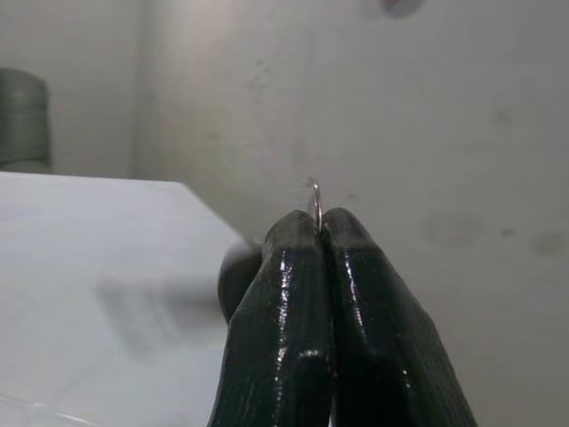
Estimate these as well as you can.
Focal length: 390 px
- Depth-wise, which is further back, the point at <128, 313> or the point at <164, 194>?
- The point at <164, 194>
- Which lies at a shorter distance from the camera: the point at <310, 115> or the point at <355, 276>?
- The point at <355, 276>
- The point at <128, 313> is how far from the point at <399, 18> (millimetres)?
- About 522 mm
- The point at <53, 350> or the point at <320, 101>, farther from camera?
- The point at <320, 101>
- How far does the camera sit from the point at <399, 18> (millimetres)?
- About 561 mm
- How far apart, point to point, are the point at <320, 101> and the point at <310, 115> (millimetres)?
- About 35 mm
